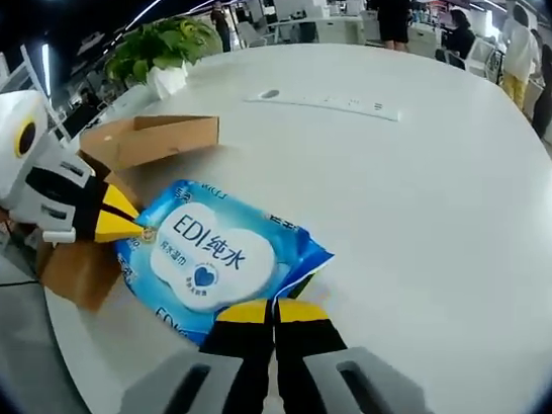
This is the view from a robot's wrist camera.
Does the camera see the surface at (439, 131) from a shorter distance than the surface at (447, 192)?
No.

Does the camera see the surface at (318, 69) from a shorter distance than the surface at (226, 132)?
No.

Does the camera see the surface at (291, 137) from a shorter distance than the surface at (296, 214)?
No.

How far would I have to move to get from the surface at (242, 123) to the surface at (226, 132) in a straight line?
About 0.029 m.

Next, the distance between the surface at (318, 69) and the surface at (439, 131).
About 0.348 m.

Tell me if the surface at (242, 123) is beyond 0.4 m from the camera.
No.

Give the 3D distance separating the surface at (296, 214) and the surface at (447, 192).
About 0.170 m.

